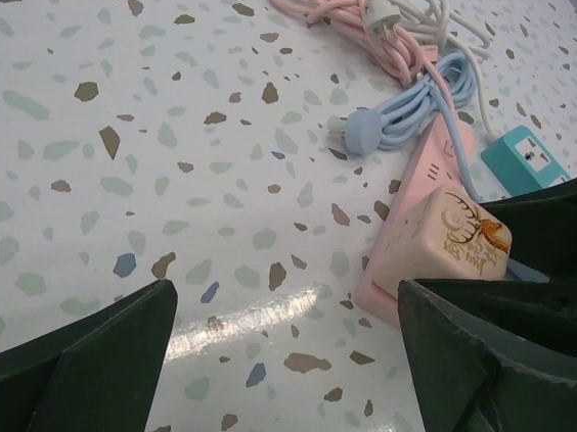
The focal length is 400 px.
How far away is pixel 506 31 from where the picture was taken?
53.5cm

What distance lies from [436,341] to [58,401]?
88mm

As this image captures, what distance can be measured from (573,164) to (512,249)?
10.87 inches

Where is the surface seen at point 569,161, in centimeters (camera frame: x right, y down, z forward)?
(32.6, -6.3, 44.5)

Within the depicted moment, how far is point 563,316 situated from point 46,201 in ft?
0.931

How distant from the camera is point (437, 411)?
0.103 m

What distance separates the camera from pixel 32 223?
240 mm

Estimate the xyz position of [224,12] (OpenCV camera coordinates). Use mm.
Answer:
(-59, -188, 372)

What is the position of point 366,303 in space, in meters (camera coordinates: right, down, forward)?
(0.054, 0.061, 0.272)

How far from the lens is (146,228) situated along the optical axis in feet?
0.852

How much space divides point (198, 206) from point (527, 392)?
9.48 inches

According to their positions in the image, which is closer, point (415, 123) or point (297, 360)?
point (297, 360)

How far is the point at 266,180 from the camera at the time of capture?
30.5 cm

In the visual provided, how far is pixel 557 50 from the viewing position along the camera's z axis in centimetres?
55.9

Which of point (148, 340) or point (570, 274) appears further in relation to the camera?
point (570, 274)

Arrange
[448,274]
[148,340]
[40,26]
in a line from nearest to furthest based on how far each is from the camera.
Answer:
[148,340]
[448,274]
[40,26]

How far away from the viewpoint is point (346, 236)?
0.304m

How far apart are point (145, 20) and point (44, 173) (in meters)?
0.163

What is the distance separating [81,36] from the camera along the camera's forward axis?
0.311 m

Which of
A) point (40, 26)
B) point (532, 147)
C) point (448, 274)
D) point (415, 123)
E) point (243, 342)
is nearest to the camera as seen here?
point (448, 274)

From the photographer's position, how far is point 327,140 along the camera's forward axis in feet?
1.121

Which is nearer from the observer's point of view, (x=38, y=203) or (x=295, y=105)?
(x=38, y=203)

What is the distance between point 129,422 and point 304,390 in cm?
15.4
